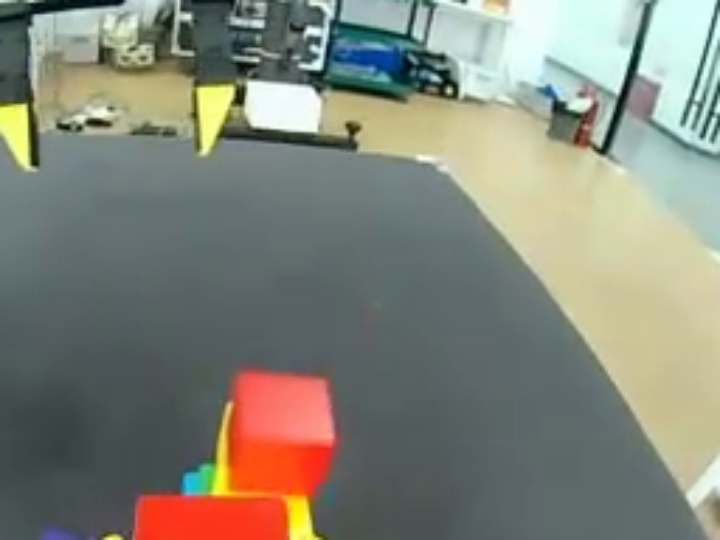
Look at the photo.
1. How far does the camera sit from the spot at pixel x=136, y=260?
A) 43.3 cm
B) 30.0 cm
A
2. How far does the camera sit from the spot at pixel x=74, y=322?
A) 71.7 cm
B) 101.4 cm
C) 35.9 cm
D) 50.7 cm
C
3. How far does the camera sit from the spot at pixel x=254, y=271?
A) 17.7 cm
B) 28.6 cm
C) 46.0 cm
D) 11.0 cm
C
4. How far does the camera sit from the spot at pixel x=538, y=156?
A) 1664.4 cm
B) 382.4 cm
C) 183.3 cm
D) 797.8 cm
B
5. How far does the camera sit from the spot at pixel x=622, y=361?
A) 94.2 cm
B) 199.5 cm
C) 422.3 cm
B
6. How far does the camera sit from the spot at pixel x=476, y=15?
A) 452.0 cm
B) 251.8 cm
A
